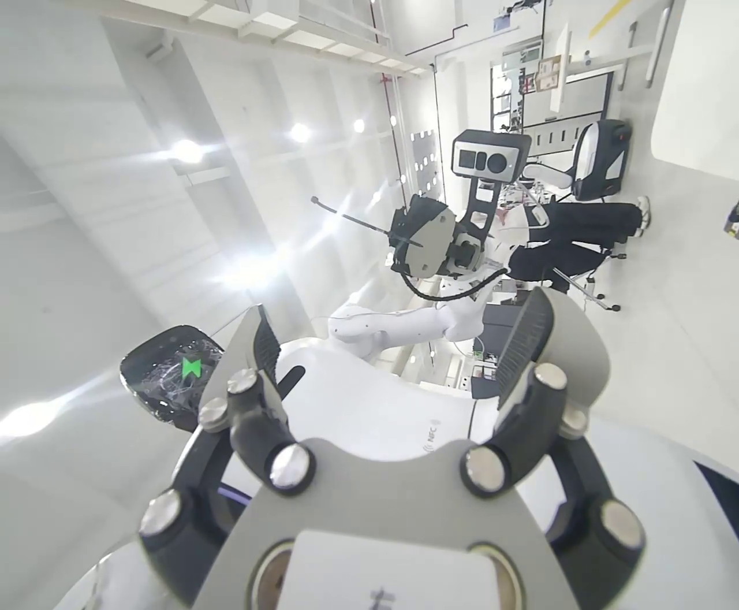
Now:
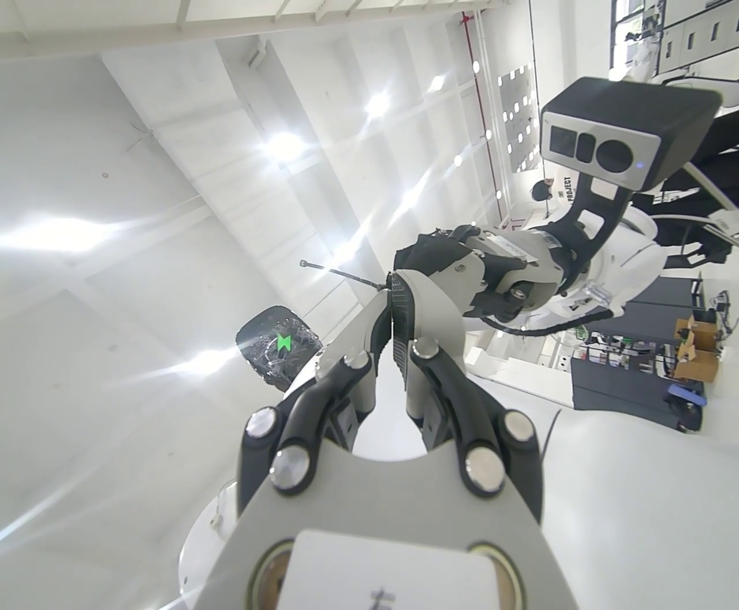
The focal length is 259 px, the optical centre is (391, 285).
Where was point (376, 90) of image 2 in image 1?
[300, 118]
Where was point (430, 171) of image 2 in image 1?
[350, 202]
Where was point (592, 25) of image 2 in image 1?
[478, 112]
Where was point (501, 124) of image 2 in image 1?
[413, 172]
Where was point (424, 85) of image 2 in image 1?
[346, 124]
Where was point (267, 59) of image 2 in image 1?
[173, 56]
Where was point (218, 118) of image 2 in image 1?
[94, 103]
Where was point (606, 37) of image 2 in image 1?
[488, 123]
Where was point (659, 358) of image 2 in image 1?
hidden
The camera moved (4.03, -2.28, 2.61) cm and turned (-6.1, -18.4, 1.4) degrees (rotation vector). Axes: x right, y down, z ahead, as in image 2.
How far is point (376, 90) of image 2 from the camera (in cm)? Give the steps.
In image 1: (300, 118)
Lens distortion: small
Corrected for the turn = (300, 118) rotated by (6.1, 18.4, -1.4) degrees = (379, 90)
Parallax in x = 379 - 376 = 3 px, too small to triangulate
Depth by eye ≈ 539.3 cm
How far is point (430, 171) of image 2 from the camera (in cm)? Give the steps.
In image 1: (350, 202)
Lens distortion: small
Corrected for the turn = (350, 202) rotated by (6.1, 18.4, -1.4) degrees = (432, 170)
Parallax in x = 432 - 430 = 2 px, too small to triangulate
Depth by eye ≈ 631.2 cm
